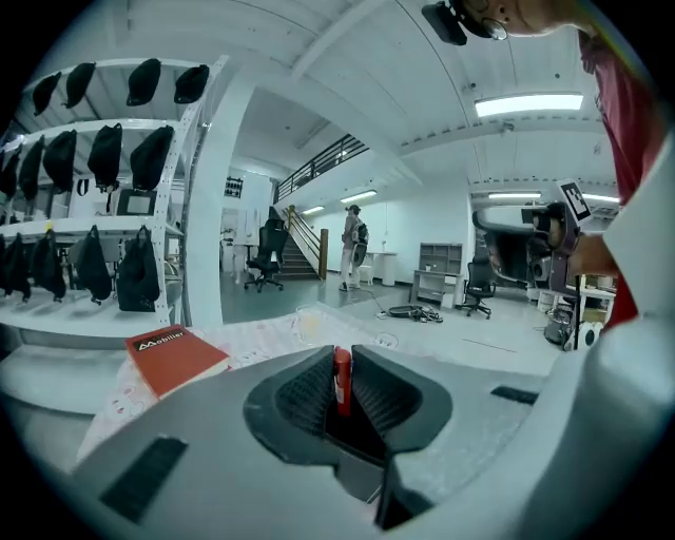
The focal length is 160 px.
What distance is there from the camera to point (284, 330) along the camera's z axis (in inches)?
19.76

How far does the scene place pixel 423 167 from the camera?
277.5 cm

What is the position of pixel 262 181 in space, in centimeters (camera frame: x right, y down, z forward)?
(-161.0, -182.3, 291.3)

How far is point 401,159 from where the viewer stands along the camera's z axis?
7.757ft

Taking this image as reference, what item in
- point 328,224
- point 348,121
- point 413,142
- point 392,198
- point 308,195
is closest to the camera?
point 348,121

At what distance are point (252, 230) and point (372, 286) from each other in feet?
9.574

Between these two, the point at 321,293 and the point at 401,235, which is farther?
the point at 401,235

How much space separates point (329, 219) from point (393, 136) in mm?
3369

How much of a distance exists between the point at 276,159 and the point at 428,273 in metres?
7.055

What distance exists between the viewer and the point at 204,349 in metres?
0.282

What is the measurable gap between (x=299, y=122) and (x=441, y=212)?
549.2cm

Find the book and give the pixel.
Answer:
(173, 355)

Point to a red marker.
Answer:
(343,381)

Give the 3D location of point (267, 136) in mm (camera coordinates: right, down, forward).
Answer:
(-2714, -5023, 4719)

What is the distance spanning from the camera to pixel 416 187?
10.863 ft

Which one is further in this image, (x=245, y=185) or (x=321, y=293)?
(x=245, y=185)

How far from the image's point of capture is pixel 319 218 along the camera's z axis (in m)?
5.546

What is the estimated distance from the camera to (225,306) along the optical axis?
1614 mm

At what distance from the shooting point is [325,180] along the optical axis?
12.445 ft
